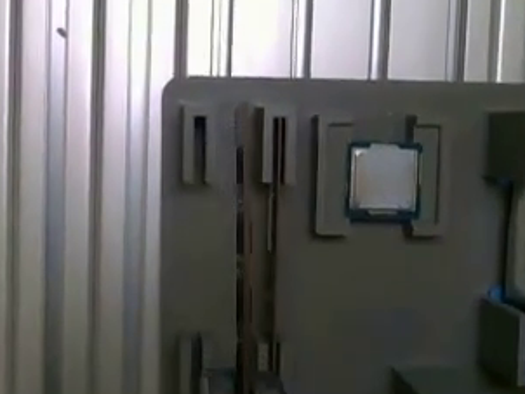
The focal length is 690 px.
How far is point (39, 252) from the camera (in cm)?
33.1
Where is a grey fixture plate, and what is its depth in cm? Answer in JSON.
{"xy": [331, 327], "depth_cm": 33.4}
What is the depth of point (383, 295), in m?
0.34
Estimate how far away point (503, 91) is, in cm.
33.3
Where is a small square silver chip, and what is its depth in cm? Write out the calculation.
Location: (383, 179)
Edges: (381, 215), (385, 144)
Span in the image = sqrt((385 - 381)^2 + (215 - 144)^2) = 71 px
Actual span: about 3.3 cm
Depth = focal length * actual span / span in the image = 690 * 3.3 / 71 = 32.1 cm
